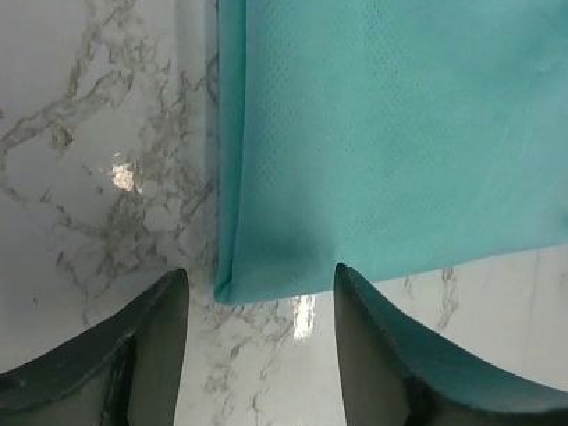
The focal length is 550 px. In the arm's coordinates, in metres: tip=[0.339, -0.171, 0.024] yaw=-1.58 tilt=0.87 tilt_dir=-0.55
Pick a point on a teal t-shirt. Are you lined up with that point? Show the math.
Teal t-shirt: pixel (437, 74)
Going straight down, the gripper lands at: (244, 277)
Gap right in the image ≈ 0.060 m
Gap up in the image ≈ 0.059 m
Image right, in the arm's axes = (cos(yaw), sin(yaw)) = (cos(-1.58), sin(-1.58)) = (-0.009, -1.000)
Image up, in the arm's axes = (-sin(yaw), cos(yaw)) = (1.000, -0.009)
Move = gap right · image right + gap up · image up = 0.060 · (-0.009, -1.000) + 0.059 · (1.000, -0.009) = (0.058, -0.061) m
Goal = tip + move = (0.339, -0.171) + (0.058, -0.061) = (0.397, -0.232) m
Length of the move = √(0.058² + (-0.061)²) = 0.084 m
Lined up (within 0.02 m)? 0.084 ≥ 0.02, so no
